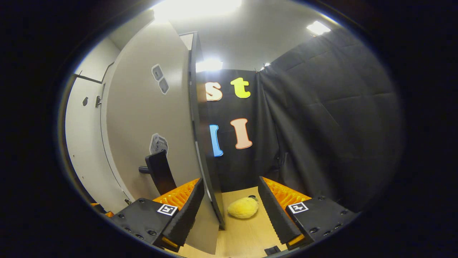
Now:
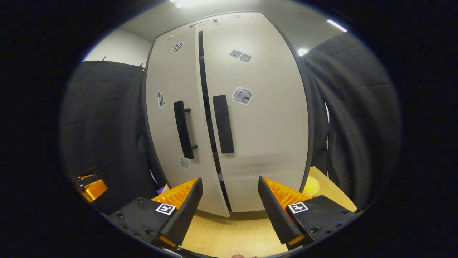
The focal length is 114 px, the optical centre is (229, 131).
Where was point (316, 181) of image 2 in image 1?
[253, 203]
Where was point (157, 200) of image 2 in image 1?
on the gripper
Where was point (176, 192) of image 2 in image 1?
on the gripper
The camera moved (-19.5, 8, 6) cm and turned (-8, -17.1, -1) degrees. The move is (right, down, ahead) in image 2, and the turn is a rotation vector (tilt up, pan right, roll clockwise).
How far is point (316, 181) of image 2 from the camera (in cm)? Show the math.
Same point in image 1: (253, 203)
Lens distortion: too large to triangulate
Depth ≈ 44.9 cm
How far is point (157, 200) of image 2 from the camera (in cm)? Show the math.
Same point in image 1: it moves with the camera, so can't triangulate
Depth ≈ 7.3 cm
